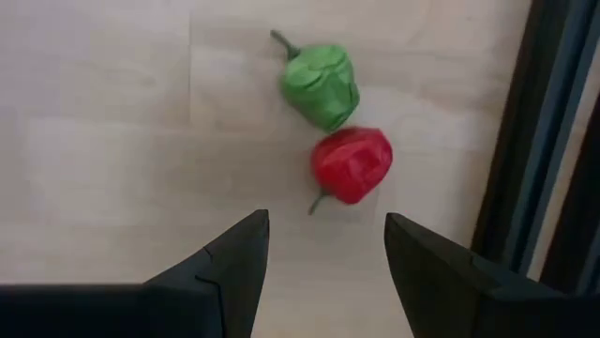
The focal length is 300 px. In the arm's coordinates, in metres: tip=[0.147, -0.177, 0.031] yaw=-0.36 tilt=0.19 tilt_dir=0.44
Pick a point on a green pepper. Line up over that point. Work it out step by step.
Green pepper: at (322, 84)
Where the gripper would land: (313, 191)
Offset right in the image ≈ -0.001 m
Offset up in the image ≈ 0.049 m
Image right, in the arm's axes = (cos(yaw), sin(yaw)) = (cos(-0.36), sin(-0.36)) = (0.936, -0.352)
Image up, in the arm's axes = (-sin(yaw), cos(yaw)) = (0.352, 0.936)
Move = offset right × image right + offset up × image up = -0.001 × (0.936, -0.352) + 0.049 × (0.352, 0.936) = (0.016, 0.046) m
Goal = tip + move = (0.147, -0.177) + (0.016, 0.046) = (0.163, -0.131) m
Length of the move = √(0.016² + 0.046²) = 0.049 m
Already lined up (within 0.02 m)? 0.049 ≥ 0.02, so no
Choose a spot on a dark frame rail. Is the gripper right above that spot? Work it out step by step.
Dark frame rail: at (525, 141)
Where the gripper would land: (313, 191)
Offset right in the image ≈ 0.102 m
Offset up in the image ≈ 0.024 m
Image right, in the arm's axes = (cos(yaw), sin(yaw)) = (cos(-0.36), sin(-0.36)) = (0.936, -0.352)
Image up, in the arm's axes = (-sin(yaw), cos(yaw)) = (0.352, 0.936)
Move = offset right × image right + offset up × image up = 0.102 × (0.936, -0.352) + 0.024 × (0.352, 0.936) = (0.104, -0.013) m
Goal = tip + move = (0.147, -0.177) + (0.104, -0.013) = (0.251, -0.190) m
Length of the move = √(0.104² + (-0.013)²) = 0.105 m
Lined up (within 0.02 m)? 0.105 ≥ 0.02, so no
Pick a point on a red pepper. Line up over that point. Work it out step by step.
Red pepper: at (352, 164)
Where the gripper would land: (313, 191)
Offset right in the image ≈ 0.013 m
Offset up in the image ≈ 0.018 m
Image right, in the arm's axes = (cos(yaw), sin(yaw)) = (cos(-0.36), sin(-0.36)) = (0.936, -0.352)
Image up, in the arm's axes = (-sin(yaw), cos(yaw)) = (0.352, 0.936)
Move = offset right × image right + offset up × image up = 0.013 × (0.936, -0.352) + 0.018 × (0.352, 0.936) = (0.019, 0.012) m
Goal = tip + move = (0.147, -0.177) + (0.019, 0.012) = (0.166, -0.165) m
Length of the move = √(0.019² + 0.012²) = 0.022 m
Already lined up (within 0.02 m)? 0.022 ≥ 0.02, so no
